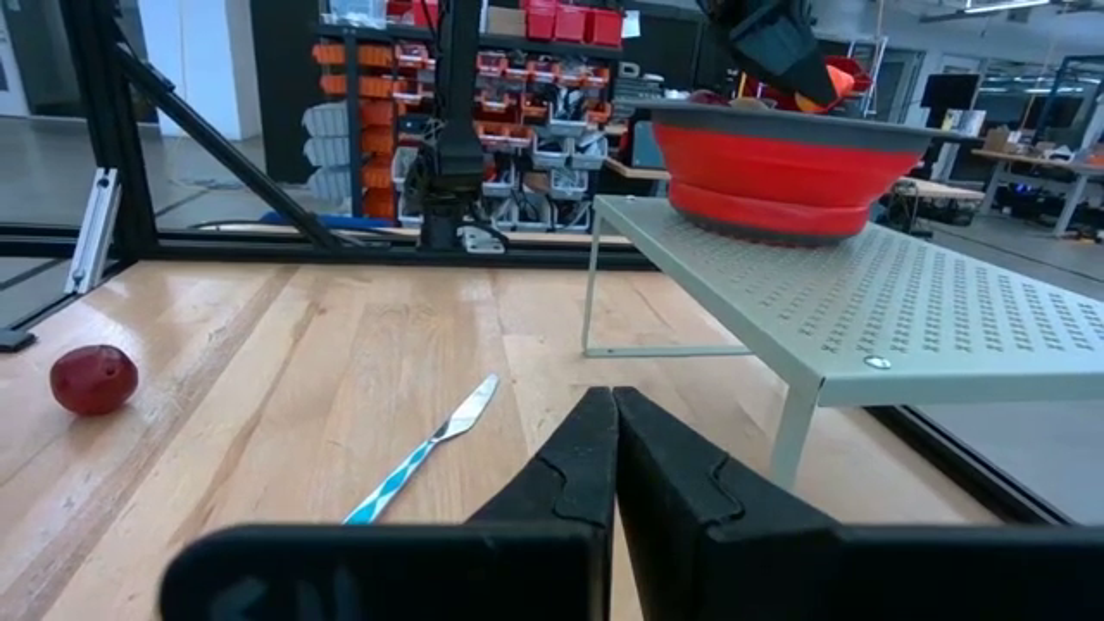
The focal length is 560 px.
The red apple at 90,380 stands 1.8 inches high.
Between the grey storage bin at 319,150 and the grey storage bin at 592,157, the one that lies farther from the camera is the grey storage bin at 319,150.
